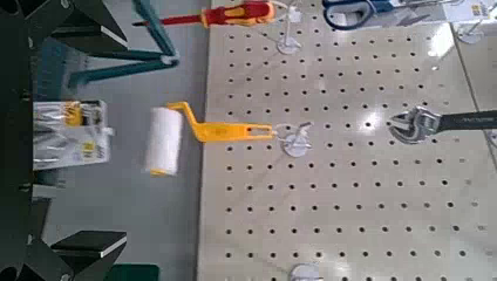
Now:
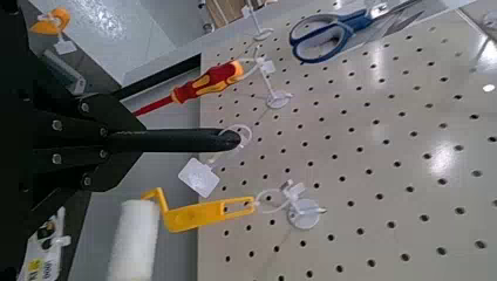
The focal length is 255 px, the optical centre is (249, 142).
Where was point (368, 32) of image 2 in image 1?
[387, 16]
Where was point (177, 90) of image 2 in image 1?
[208, 12]
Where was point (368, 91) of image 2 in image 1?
[363, 63]
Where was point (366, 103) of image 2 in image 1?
[358, 72]
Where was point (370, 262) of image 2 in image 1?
[334, 185]
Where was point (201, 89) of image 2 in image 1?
[231, 19]
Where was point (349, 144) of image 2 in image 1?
[339, 101]
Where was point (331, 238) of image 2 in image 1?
[311, 165]
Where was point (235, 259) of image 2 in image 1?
[235, 169]
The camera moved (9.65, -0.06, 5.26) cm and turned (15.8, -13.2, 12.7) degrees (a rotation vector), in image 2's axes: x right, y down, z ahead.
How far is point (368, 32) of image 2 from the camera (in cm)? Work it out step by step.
Match in image 1: (387, 16)
Lens distortion: small
Without the rotation = (387, 16) rotated by (-15.8, 13.2, -12.7) degrees = (426, 49)
Disparity in x = 426 − 368 = 58 px
Pixels from centre = 426 − 249 = 177 px
Depth = (focal length × move right − pixels from centre × move ahead) ÷ disparity = (255 × 9.65 − 177 × 5.26) ÷ 58 = (2460.75 − 931.02) ÷ 58 = 1529.73 ÷ 58 = 26.4 cm
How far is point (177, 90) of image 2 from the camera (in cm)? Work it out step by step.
Match in image 1: (208, 12)
Lens distortion: small
Without the rotation = (208, 12) rotated by (-15.8, 13.2, -12.7) degrees = (251, 97)
Disparity in x = 251 − 177 = 74 px
Pixels from centre = 251 − 249 = 2 px
Depth = (focal length × move right − pixels from centre × move ahead) ÷ disparity = (255 × 9.65 − 2 × 5.26) ÷ 74 = (2460.75 − 10.52) ÷ 74 = 2450.23 ÷ 74 = 33.1 cm
